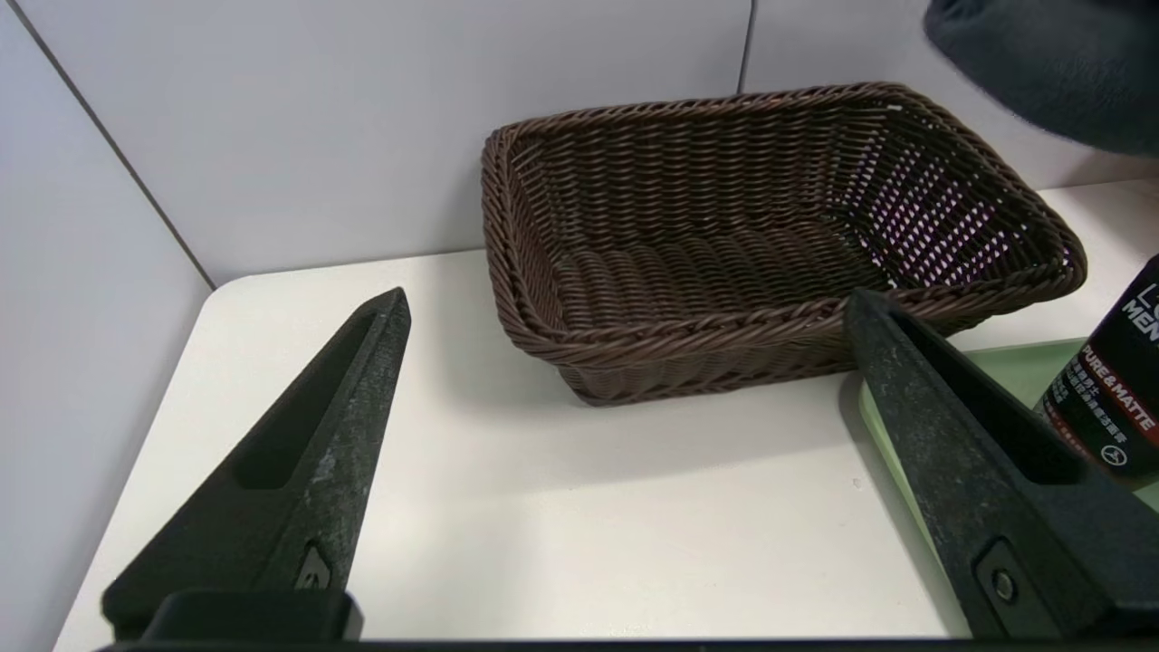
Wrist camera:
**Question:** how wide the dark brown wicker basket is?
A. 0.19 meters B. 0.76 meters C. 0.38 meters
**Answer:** A.

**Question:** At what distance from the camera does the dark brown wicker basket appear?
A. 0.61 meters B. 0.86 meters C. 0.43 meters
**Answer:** C.

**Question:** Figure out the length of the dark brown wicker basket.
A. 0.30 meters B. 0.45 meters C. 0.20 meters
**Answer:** A.

